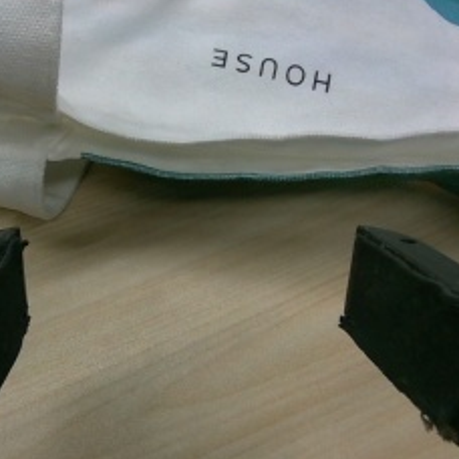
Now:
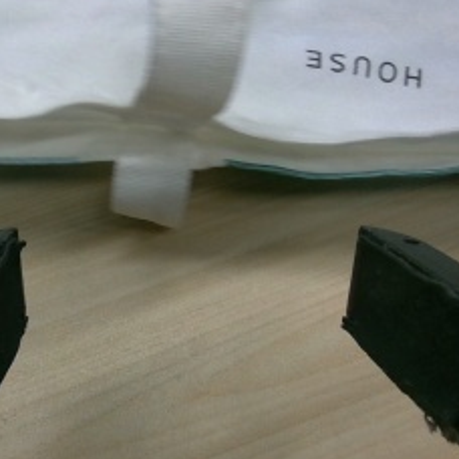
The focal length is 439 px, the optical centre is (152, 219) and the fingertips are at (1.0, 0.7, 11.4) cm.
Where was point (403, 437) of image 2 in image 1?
[359, 440]
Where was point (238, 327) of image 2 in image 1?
[194, 335]
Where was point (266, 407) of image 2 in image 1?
[223, 416]
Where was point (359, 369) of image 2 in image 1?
[315, 372]
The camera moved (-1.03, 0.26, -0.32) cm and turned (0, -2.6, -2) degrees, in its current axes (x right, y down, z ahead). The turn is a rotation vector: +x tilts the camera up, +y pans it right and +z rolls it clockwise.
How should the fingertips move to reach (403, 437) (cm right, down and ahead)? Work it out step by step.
Match in image 1: (359, 440)
Lens distortion: small
Corrected for the turn = (359, 440) rotated by (0, 2.6, 2) degrees = (376, 453)
Disparity in x = 376 - 403 = -27 px
Pixels from centre = 376 - 152 = 224 px
Depth = (focal length × move right - pixels from centre × move ahead) / disparity = (439 × (-1.03) - 224 × (-0.32)) / (-27) = (-452.17 - (-71.68)) / (-27) = -380.49 / (-27) = 14.1 cm
Right of the camera ≈ 8.2 cm
Down from the camera ≈ 7.1 cm
From the fingertips = (right, down, depth) - fingertips = (8.2, 7.1, 14.1) - (1.0, 0.7, 11.4) = (7.2, 6.4, 2.7) cm
If I closed now, would that point be between the fingertips? no
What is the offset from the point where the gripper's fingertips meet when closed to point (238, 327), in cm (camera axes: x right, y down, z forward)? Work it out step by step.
Match in image 1: (194, 335)
Lens distortion: small
Corrected for the turn = (194, 335) rotated by (0, 2.6, 2) degrees = (210, 337)
Disparity in x = 210 - 238 = -28 px
Pixels from centre = 210 - 152 = 58 px
Depth = (focal length × move right - pixels from centre × move ahead) / disparity = (439 × (-1.03) - 58 × (-0.32)) / (-28) = (-452.17 - (-18.56)) / (-28) = -433.61 / (-28) = 15.5 cm
Right of the camera = (x - centre x) × depth / focal length = (238 - 152) × 15.5 / 439 = 3.0 cm
Down from the camera = (y - centre y) × depth / focal length = (327 - 219) × 15.5 / 439 = 3.8 cm
From the fingertips = (right, down, depth) - fingertips = (3.0, 3.8, 15.5) - (1.0, 0.7, 11.4) = (2.0, 3.1, 4.1) cm
If I closed now, would that point be between the fingertips? no
